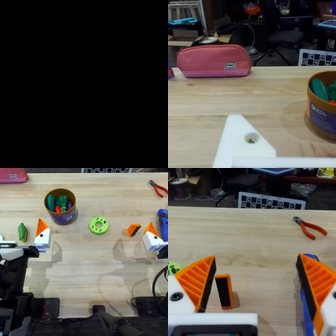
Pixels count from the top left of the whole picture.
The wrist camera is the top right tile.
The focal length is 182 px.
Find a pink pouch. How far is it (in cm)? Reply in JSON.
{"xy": [213, 61], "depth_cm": 57.2}
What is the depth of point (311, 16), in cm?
315.9
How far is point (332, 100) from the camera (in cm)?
37.8
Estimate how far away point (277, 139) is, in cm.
37.8
